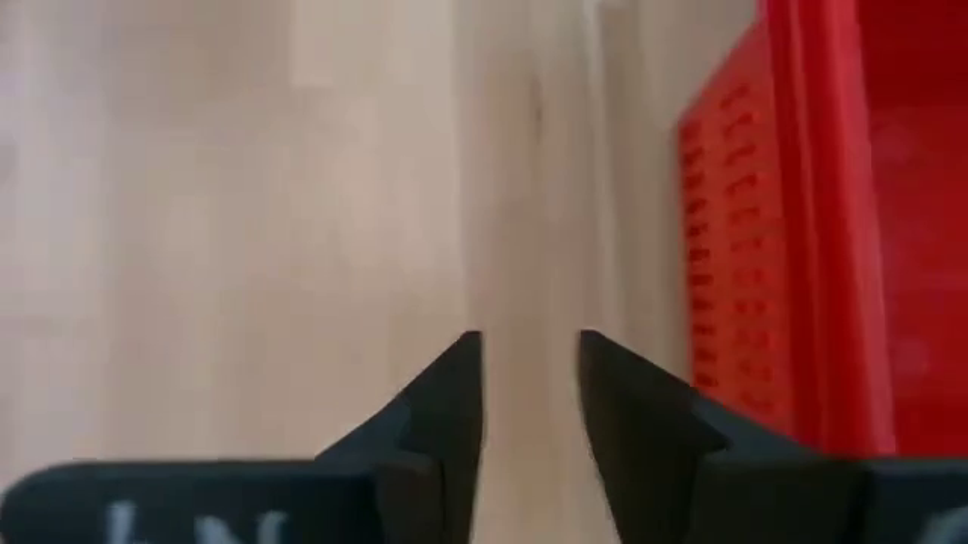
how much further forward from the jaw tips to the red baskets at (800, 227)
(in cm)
around 3.1 cm
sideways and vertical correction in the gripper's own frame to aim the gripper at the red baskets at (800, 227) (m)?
0.074 m to the right; 0.021 m up
